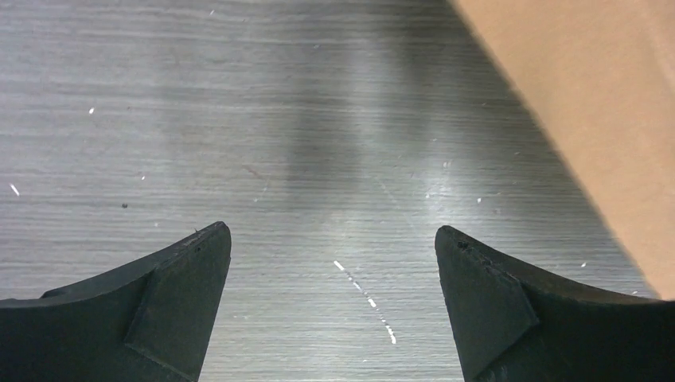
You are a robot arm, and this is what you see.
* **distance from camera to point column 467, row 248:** 113mm
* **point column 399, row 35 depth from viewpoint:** 193mm
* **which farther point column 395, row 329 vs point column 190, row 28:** point column 395, row 329
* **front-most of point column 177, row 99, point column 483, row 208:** point column 177, row 99
